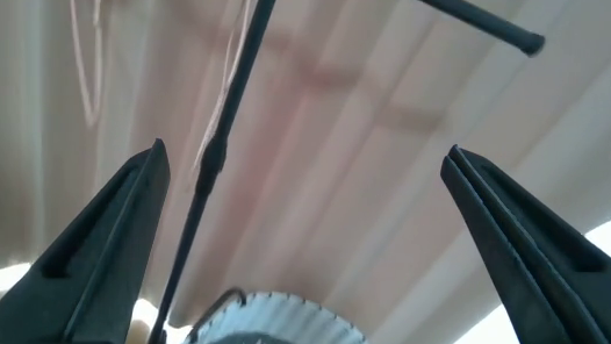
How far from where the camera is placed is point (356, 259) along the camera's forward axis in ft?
3.281

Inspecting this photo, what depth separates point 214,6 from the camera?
58.2 centimetres

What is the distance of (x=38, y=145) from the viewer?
2.249 feet

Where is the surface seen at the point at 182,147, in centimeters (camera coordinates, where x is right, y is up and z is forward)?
(-24.3, 4.9, 73.2)

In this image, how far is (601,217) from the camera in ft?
2.673

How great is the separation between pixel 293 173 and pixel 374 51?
29.5 centimetres

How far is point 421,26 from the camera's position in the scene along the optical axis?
63.9 centimetres

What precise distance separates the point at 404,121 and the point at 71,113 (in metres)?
0.631

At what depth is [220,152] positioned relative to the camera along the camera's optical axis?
1.671 feet

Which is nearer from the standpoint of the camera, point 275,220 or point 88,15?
point 88,15

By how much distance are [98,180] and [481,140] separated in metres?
0.809

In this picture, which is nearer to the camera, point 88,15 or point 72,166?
point 88,15

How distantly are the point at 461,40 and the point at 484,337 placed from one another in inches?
27.59

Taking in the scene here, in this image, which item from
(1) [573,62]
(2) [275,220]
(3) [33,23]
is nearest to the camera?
(3) [33,23]

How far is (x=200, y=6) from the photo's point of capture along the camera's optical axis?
1.901 ft

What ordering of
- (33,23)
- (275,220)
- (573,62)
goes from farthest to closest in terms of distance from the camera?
(275,220)
(573,62)
(33,23)

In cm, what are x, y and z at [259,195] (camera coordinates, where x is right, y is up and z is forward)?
(-10.3, -5.4, 83.3)

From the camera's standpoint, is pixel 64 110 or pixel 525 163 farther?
pixel 525 163

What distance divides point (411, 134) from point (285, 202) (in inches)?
12.12

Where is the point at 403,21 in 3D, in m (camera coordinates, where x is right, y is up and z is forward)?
(0.161, 0.247, 0.632)

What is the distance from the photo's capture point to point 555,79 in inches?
28.13

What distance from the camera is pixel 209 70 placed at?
64.4 centimetres

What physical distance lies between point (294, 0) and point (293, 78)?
0.432 ft
